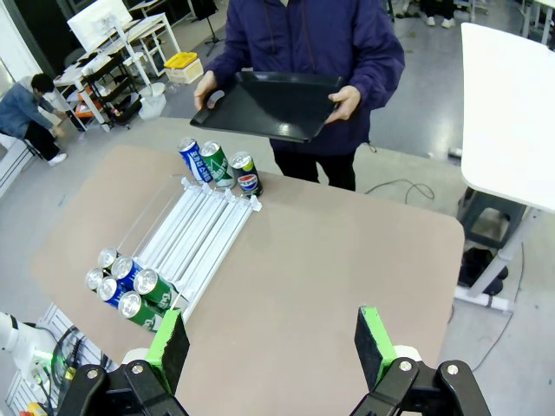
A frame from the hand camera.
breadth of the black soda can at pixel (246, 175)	50 mm
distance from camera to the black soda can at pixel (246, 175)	706 mm
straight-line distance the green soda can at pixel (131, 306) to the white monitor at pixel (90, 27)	2883 mm
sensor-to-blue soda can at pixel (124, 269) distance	555 mm
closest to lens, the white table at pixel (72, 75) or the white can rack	The white can rack
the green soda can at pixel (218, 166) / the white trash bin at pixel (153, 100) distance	2418 mm
